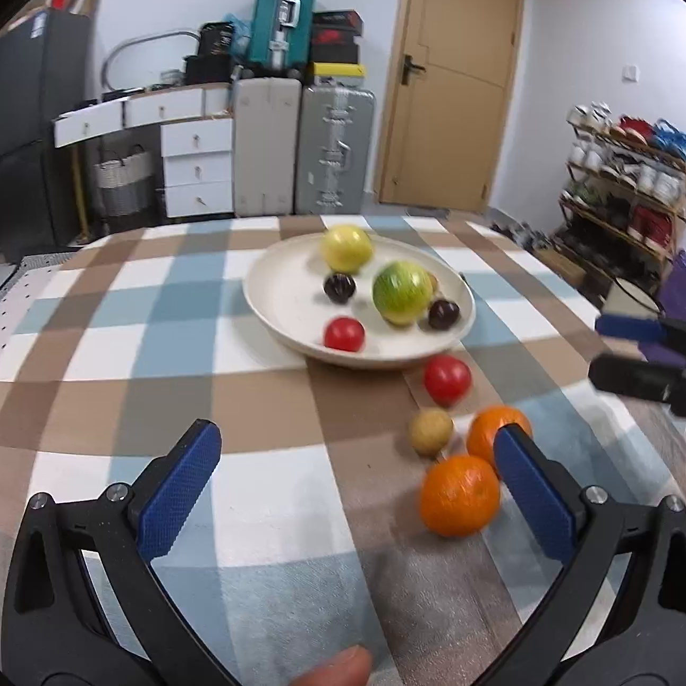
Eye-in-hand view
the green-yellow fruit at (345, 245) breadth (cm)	4.7
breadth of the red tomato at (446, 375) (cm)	3.1
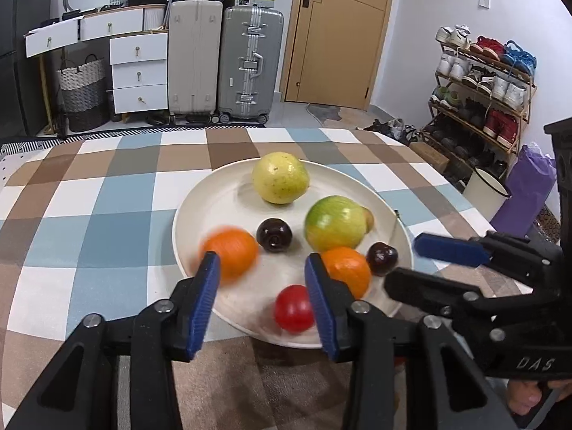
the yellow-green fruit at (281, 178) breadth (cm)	4.7
